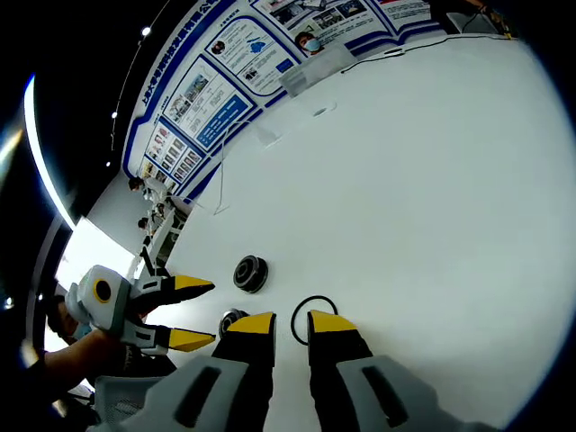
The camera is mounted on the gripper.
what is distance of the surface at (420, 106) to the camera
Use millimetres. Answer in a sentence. The distance from the camera to the surface at (420, 106) is 194 mm.
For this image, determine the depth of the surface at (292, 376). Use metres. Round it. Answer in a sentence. Relative to the camera, the surface at (292, 376) sits at a depth of 0.12 m.
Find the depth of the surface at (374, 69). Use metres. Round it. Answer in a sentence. The depth of the surface at (374, 69) is 0.42 m.
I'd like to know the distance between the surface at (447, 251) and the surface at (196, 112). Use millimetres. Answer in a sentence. The surface at (196, 112) lies at a distance from the surface at (447, 251) of about 2789 mm.
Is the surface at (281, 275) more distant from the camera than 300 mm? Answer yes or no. no
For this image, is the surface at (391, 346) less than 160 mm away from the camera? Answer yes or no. yes
